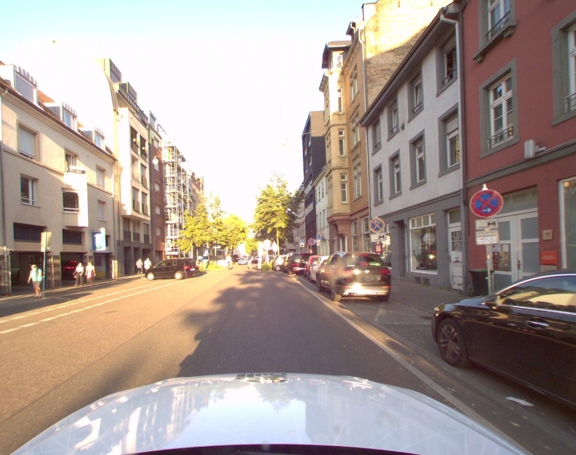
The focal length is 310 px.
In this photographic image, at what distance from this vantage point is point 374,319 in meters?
7.62

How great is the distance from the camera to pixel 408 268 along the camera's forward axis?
16.8m

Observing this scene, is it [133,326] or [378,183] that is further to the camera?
[378,183]

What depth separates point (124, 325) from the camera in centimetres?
690

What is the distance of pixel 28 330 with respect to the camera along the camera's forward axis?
677cm

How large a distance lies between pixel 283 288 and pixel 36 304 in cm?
1062

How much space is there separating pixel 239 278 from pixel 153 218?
20194mm

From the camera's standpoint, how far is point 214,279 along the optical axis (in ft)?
70.3

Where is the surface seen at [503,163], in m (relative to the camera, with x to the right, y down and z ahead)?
(6.02, -1.73, 9.70)

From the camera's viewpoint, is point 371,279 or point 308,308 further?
point 371,279

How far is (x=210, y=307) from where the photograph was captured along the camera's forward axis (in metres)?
9.30

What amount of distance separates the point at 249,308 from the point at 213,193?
124 feet

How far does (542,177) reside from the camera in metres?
8.44

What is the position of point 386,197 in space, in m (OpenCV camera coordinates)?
(5.33, -1.56, 18.08)

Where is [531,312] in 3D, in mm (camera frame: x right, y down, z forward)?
(2388, 850, 3294)

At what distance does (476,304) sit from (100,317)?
28.9ft

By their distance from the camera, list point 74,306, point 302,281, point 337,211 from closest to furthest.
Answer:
1. point 74,306
2. point 302,281
3. point 337,211

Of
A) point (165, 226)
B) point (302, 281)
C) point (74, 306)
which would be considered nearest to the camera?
point (74, 306)

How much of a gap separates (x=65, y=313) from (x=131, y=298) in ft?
10.2

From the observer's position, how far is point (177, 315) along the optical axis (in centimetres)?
806

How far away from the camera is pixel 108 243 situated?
25.5 m

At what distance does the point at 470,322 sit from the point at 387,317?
3.93m

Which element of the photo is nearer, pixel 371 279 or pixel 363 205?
pixel 371 279
